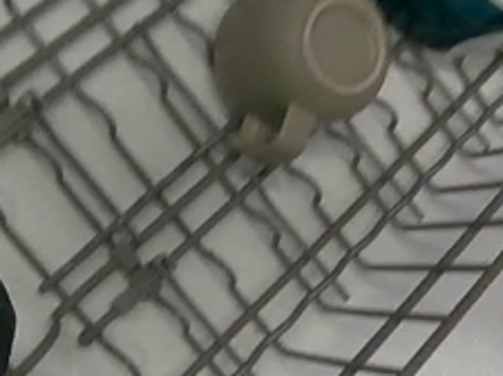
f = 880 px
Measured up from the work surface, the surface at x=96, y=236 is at 0.0 centimeters.
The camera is 36.3 centimeters above the work surface.
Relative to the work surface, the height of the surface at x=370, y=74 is 6.4 centimeters.
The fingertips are 22.8 centimeters off the work surface.
